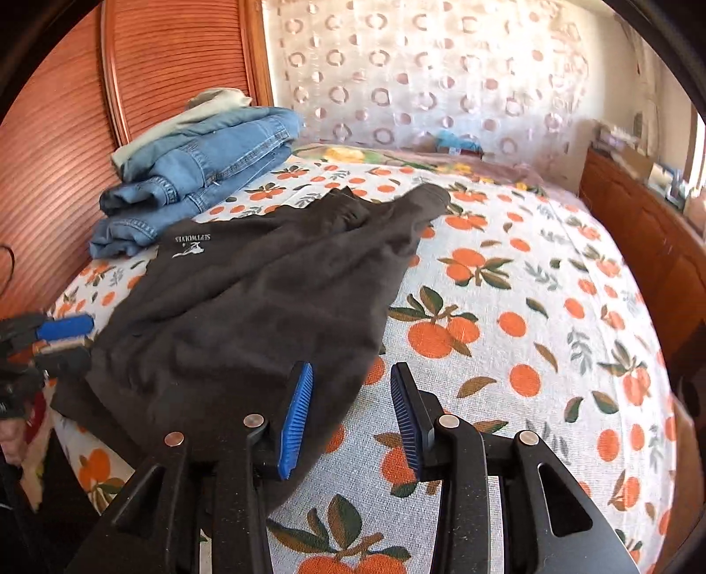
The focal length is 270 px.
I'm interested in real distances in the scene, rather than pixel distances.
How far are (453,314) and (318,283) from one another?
3.47 inches

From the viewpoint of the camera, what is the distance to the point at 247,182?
34.7cm

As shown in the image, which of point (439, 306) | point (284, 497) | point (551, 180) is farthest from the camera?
point (551, 180)

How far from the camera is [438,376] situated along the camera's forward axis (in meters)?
0.138

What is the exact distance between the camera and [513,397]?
4.86 inches

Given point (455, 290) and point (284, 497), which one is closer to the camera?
point (284, 497)

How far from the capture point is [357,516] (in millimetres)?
92

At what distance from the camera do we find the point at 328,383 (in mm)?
134

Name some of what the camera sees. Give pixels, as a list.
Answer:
- wooden headboard (66,155)

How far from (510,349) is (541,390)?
0.034 meters

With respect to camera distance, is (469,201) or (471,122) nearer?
(469,201)

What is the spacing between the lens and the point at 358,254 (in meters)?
0.186

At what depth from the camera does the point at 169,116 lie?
0.623 metres

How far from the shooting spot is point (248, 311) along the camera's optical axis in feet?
0.517

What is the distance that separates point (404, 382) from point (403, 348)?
0.173 ft

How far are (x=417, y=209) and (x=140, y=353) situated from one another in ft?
0.809

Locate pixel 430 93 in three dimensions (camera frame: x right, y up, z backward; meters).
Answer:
(0.554, 1.443, -1.422)

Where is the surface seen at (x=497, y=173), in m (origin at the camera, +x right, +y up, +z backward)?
(0.670, 0.589, -1.016)
